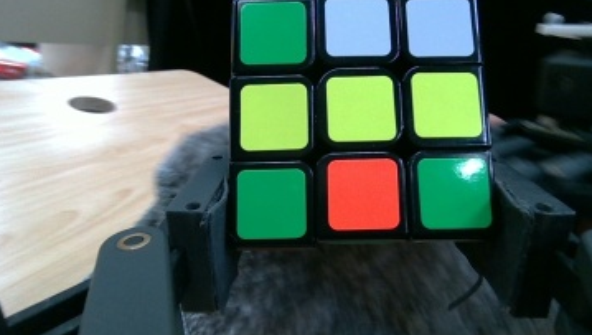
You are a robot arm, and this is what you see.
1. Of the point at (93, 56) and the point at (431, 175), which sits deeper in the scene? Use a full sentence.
Of the point at (93, 56) and the point at (431, 175), the more distant from the viewpoint is the point at (93, 56).
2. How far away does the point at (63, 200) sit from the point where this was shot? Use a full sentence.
As far as I can tell, the point at (63, 200) is 285 millimeters from the camera.
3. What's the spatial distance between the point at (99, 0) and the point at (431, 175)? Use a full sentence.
The real-world distance between the point at (99, 0) and the point at (431, 175) is approximately 1928 millimeters.
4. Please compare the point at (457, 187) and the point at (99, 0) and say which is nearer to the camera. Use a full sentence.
Between the point at (457, 187) and the point at (99, 0), the lens is nearest to the point at (457, 187).
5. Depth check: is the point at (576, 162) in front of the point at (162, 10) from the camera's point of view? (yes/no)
yes
